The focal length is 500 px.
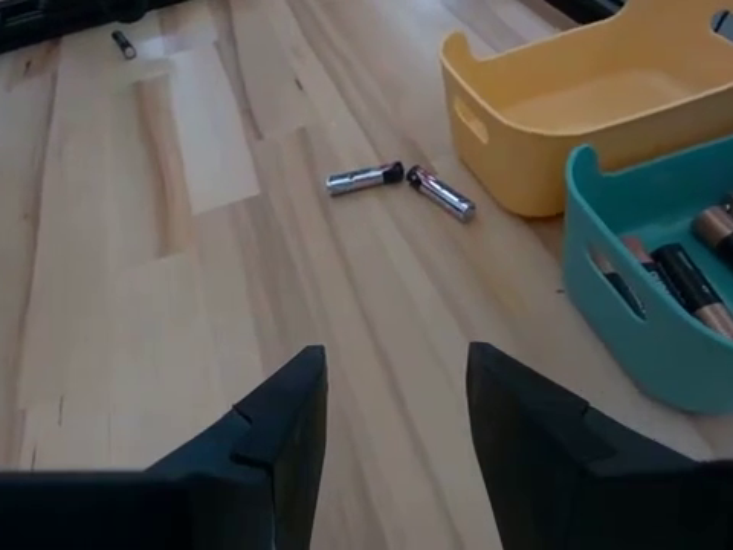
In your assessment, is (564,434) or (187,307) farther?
(187,307)

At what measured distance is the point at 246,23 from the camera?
1.383 ft

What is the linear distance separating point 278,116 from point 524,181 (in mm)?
179

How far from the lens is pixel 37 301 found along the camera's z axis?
25.1 cm

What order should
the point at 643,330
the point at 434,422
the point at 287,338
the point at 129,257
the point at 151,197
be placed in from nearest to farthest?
the point at 643,330
the point at 434,422
the point at 287,338
the point at 129,257
the point at 151,197

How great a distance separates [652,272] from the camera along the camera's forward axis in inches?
8.18

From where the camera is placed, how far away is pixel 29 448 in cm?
20.0

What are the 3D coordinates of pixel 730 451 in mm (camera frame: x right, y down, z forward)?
(126, 61, 178)

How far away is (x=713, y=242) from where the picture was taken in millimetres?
220

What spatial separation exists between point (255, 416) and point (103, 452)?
6.48 inches

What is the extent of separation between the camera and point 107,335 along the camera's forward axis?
0.764ft

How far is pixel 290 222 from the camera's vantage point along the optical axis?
268mm

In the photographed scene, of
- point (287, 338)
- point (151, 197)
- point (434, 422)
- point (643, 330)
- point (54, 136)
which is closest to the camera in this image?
point (643, 330)

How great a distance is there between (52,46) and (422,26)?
13.32 inches

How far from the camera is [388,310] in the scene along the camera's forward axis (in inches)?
8.93

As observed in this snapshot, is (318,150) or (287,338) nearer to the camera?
(287,338)

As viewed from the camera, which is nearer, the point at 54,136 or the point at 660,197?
the point at 660,197

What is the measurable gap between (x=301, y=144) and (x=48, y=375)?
0.189 metres

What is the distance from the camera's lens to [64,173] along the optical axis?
0.317 m

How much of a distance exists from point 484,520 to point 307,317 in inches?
4.34

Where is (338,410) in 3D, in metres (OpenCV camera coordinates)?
(-0.012, 0.054, 0.200)

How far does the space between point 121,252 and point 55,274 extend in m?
0.037

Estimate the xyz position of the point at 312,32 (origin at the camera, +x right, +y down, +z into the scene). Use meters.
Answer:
(-0.044, -0.195, 0.398)
